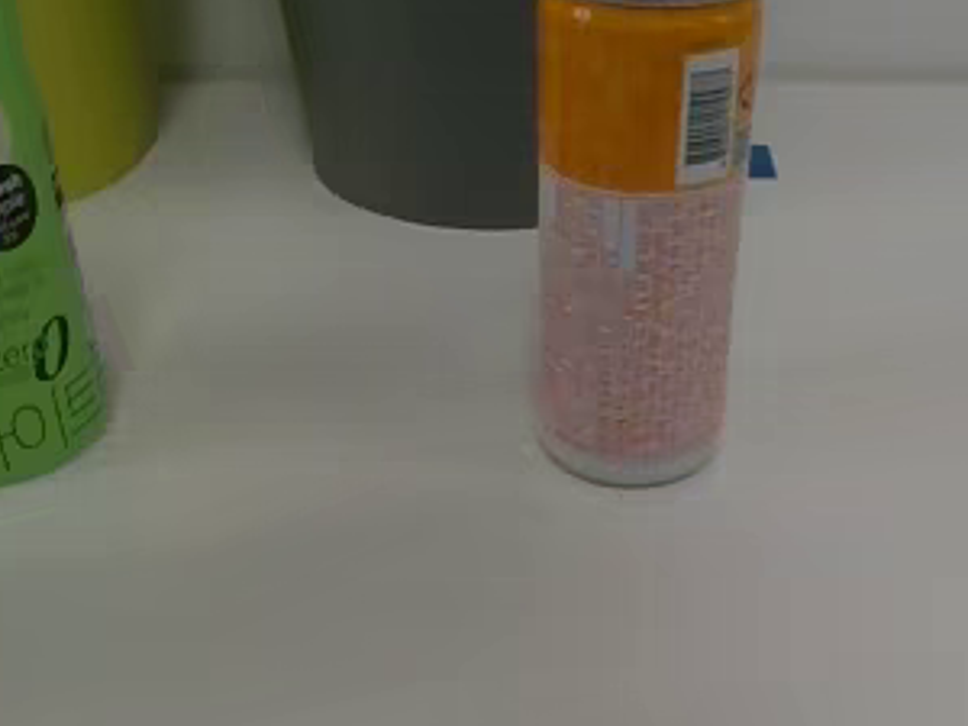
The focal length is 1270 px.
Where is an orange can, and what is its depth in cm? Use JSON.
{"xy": [646, 211], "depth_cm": 29.9}
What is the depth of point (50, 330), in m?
0.333
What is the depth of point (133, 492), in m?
0.346
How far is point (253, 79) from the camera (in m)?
0.610
